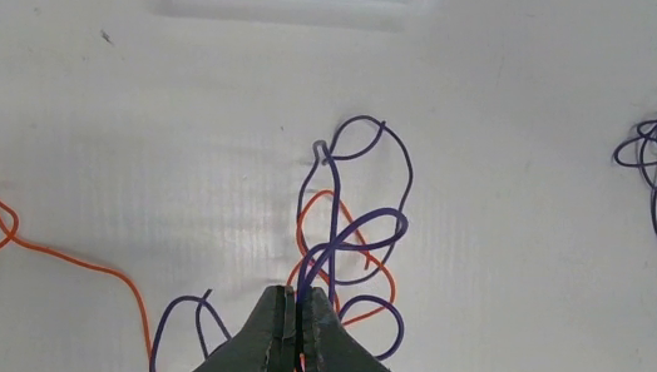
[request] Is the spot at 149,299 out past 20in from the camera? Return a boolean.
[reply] False
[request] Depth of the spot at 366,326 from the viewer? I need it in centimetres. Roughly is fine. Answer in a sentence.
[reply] The distance from the camera to the spot at 366,326 is 28cm.
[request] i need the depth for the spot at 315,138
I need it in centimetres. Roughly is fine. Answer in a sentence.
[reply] Looking through the camera, the spot at 315,138 is about 27cm away.
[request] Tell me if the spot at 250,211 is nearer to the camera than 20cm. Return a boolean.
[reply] False
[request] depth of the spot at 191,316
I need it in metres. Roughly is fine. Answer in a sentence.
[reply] The spot at 191,316 lies at roughly 0.25m from the camera.
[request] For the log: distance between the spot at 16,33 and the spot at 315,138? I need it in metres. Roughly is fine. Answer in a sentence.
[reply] The actual distance between the spot at 16,33 and the spot at 315,138 is close to 0.14m.
